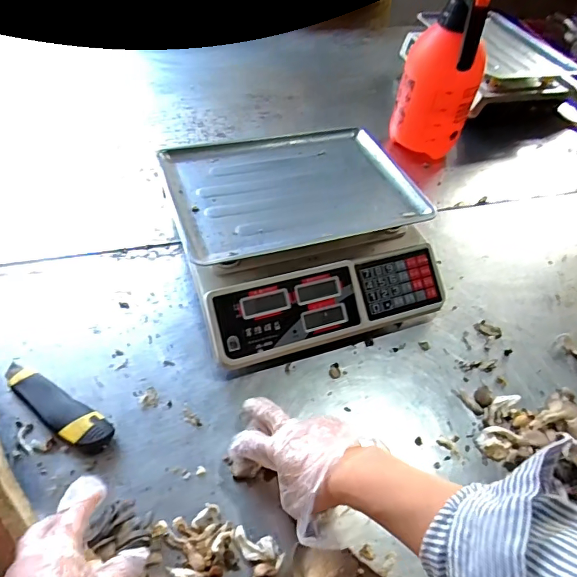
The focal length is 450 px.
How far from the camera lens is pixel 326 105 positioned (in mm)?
1021

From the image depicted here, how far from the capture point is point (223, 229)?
22.28 inches

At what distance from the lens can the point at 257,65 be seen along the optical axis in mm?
1111

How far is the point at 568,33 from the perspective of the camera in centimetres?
194.0

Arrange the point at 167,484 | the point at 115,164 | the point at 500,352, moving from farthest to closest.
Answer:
the point at 115,164 → the point at 500,352 → the point at 167,484

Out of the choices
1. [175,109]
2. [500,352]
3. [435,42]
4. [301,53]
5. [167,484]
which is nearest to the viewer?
[167,484]

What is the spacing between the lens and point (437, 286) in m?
0.622

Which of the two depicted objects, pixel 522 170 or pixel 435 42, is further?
pixel 522 170

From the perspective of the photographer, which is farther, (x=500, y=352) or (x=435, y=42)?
(x=435, y=42)

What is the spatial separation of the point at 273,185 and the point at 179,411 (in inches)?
12.97

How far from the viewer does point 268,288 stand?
0.546 metres

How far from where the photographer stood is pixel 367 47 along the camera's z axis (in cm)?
119.2

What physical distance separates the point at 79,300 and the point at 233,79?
68.9 cm

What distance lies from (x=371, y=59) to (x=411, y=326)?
0.838 meters

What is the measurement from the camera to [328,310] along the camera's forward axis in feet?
1.875

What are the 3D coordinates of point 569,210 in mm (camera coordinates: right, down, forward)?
(526, -146, 838)

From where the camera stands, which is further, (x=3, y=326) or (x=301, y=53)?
(x=301, y=53)

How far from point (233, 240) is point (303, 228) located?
0.093 metres

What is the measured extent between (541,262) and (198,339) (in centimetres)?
55.6

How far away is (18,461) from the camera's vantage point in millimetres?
462

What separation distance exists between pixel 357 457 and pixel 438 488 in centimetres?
6.7

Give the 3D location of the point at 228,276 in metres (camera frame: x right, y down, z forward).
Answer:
(-0.075, -0.015, 0.558)

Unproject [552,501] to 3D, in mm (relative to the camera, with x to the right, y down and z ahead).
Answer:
(161, 130, 271)
